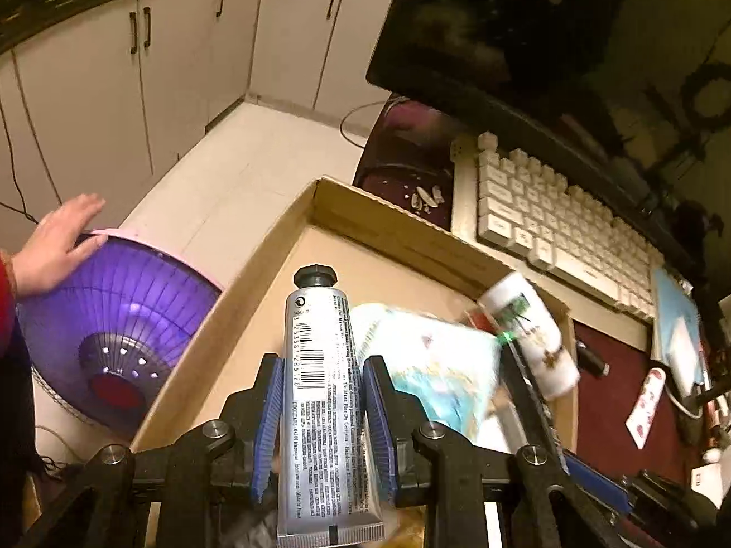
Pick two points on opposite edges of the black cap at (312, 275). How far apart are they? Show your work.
Actual span ≈ 1.7 cm
Endpoints: (294, 276), (335, 275)
Span in the image = sqrt((335 - 294)^2 + (276 - 275)^2) = 41 px
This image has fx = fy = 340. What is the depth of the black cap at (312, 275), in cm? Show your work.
Depth = focal length * actual span / span in the image = 340 * 1.7 / 41 = 14.1 cm
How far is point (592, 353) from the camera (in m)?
0.217
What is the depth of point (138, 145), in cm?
90.1
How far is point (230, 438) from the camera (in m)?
0.076
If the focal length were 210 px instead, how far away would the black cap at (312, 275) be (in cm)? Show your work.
Depth = focal length * actual span / span in the image = 210 * 1.7 / 41 = 8.7 cm
